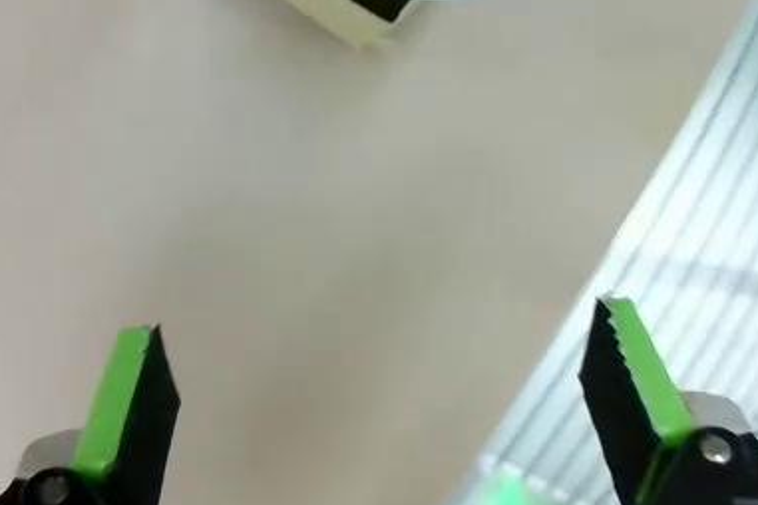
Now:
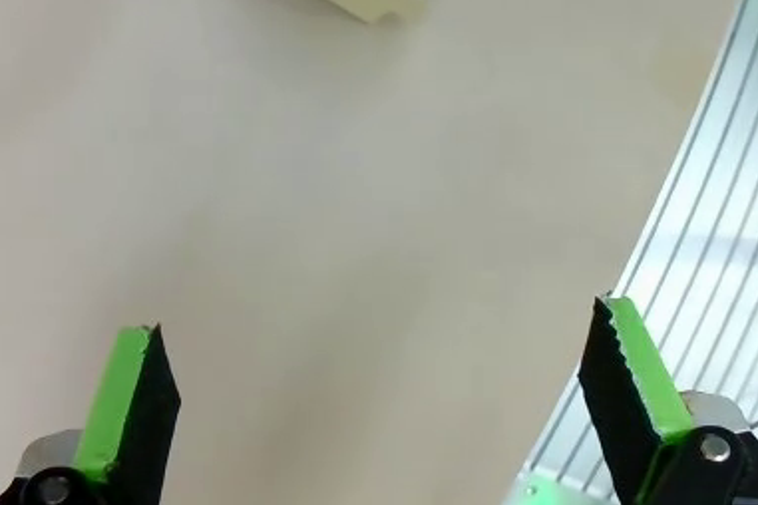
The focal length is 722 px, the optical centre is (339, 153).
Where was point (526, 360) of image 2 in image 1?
[485, 367]
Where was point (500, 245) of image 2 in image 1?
[470, 259]
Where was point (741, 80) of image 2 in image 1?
[741, 110]
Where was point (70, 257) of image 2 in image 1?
[78, 237]
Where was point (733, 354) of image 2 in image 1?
[706, 378]
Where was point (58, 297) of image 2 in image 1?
[65, 271]
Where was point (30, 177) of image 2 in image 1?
[48, 164]
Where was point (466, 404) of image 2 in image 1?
[425, 401]
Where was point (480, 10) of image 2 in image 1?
[471, 40]
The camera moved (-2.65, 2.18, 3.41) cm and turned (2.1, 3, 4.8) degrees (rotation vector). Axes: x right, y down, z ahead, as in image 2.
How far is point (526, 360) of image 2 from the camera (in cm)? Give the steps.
Same point in image 1: (485, 367)
Lens distortion: too large to triangulate
Depth by eye ≈ 38.5 cm
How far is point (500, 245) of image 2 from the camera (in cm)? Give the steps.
Same point in image 1: (470, 259)
Lens distortion: small
With the camera's turn undone = (470, 259) rotated by (-2.1, -3, -4.8) degrees = (441, 275)
Shift in x = 441 - 500 = -59 px
Pixels from centre = 441 - 339 = 102 px
Depth = (focal length × move right - pixels from centre × move ahead) / shift = (722 × (-2.65) - 102 × 3.41) / (-59) = (-1913.3 - 347.82) / (-59) = -2261.12 / (-59) = 38.3 cm
